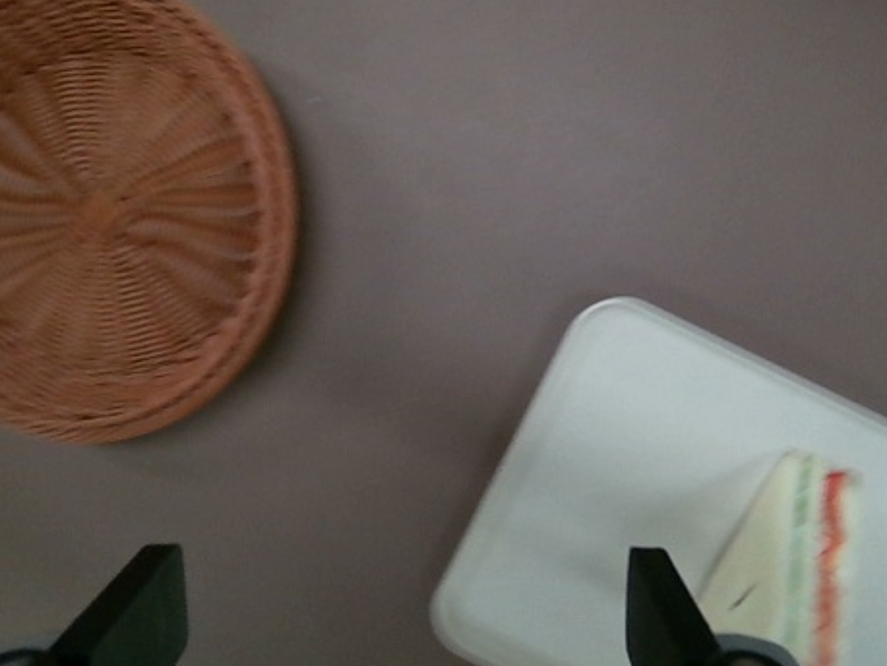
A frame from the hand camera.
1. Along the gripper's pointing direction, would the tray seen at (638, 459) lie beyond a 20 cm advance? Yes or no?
yes
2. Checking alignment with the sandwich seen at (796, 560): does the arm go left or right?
right
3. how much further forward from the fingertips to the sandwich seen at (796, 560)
24.4 cm
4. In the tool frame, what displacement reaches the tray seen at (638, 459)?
12.6 cm to the right, 9.9 cm down and 32.1 cm forward
